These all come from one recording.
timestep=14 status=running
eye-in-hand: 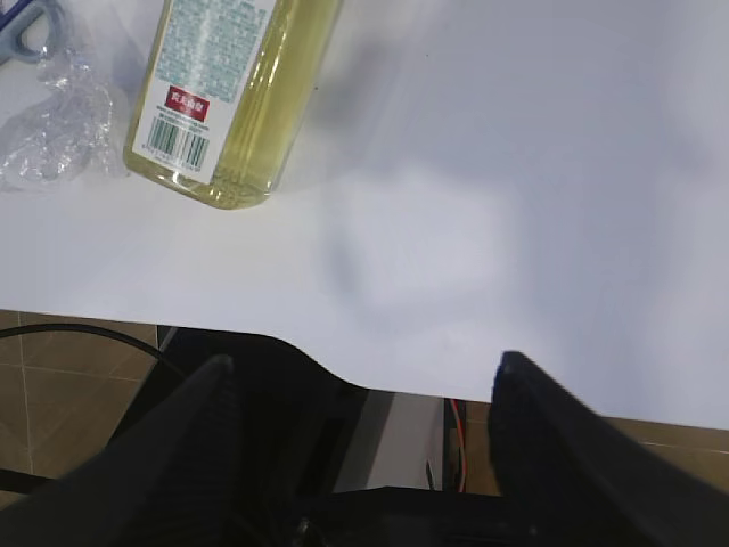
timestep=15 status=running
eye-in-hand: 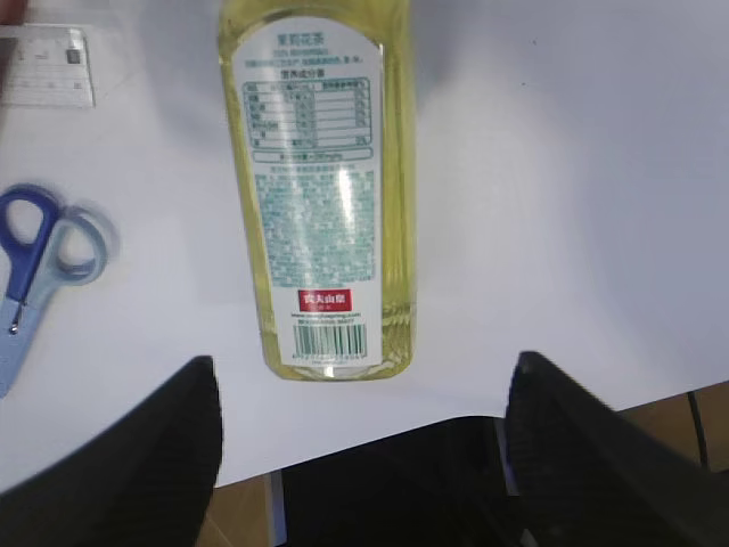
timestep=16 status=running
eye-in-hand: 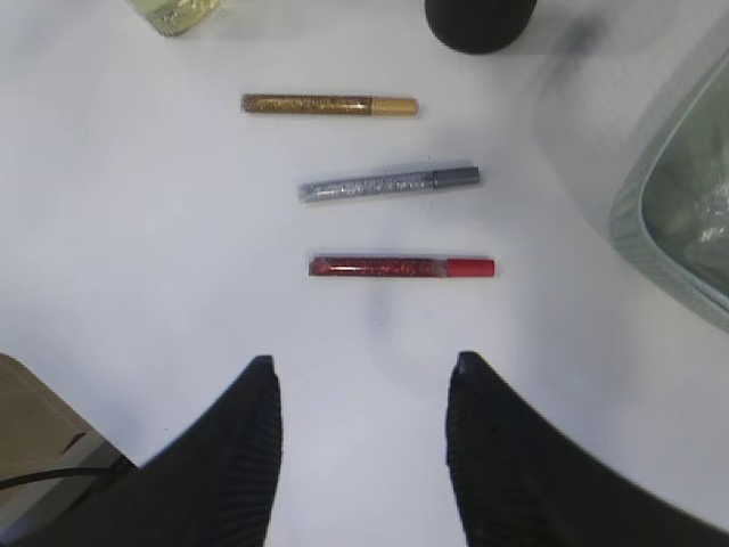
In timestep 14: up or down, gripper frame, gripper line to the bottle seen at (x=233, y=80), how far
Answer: In the end effector's frame, the bottle seen at (x=233, y=80)'s up/down displacement from the approach line is 4.3 centimeters up.
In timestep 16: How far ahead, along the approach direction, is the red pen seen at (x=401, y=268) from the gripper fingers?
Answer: The gripper's remaining advance to be level with the red pen seen at (x=401, y=268) is 25.2 centimeters.
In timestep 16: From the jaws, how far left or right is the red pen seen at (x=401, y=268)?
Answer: Measured sideways from the fingers, the position of the red pen seen at (x=401, y=268) is 3.2 centimeters right.
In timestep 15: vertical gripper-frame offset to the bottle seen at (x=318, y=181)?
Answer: Viewed through the wrist-mounted camera, the bottle seen at (x=318, y=181) is displaced vertically from the gripper's boresight by 2.1 centimeters up.
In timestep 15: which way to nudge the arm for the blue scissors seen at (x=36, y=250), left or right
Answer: To center on the blue scissors seen at (x=36, y=250), the arm must translate left.
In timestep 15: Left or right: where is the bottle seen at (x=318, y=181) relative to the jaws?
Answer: To bring the tool in line with the bottle seen at (x=318, y=181), nudge it left.
